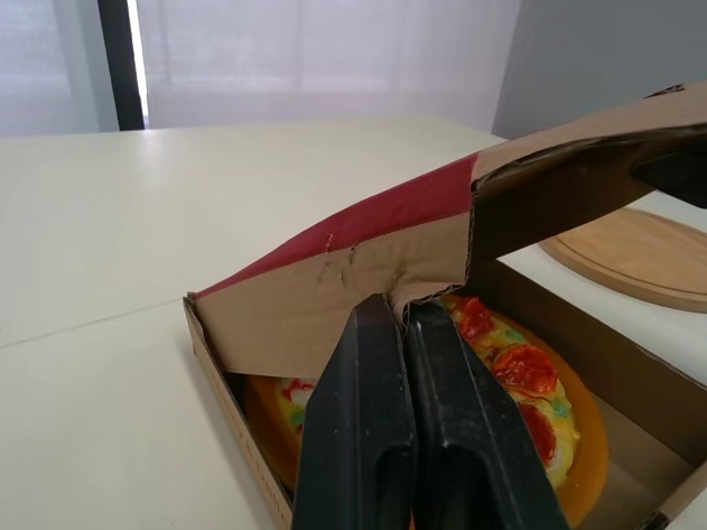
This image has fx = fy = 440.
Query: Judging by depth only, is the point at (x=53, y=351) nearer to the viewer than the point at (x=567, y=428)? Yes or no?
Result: no
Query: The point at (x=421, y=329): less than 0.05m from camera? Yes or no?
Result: no
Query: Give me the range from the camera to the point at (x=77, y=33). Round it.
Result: 0.63m
